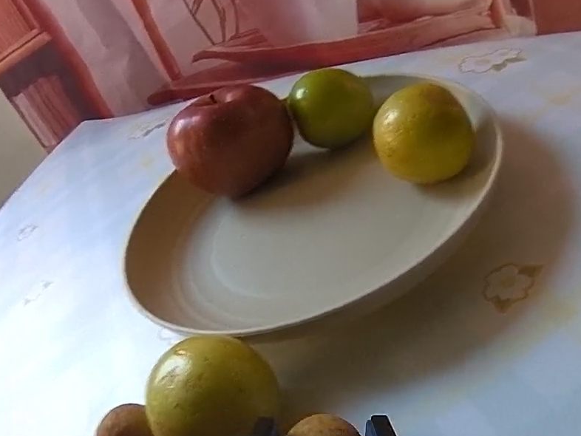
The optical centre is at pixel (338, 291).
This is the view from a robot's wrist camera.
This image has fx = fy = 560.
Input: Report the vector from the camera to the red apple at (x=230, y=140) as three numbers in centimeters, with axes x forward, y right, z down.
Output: [28.5, -4.9, -8.6]
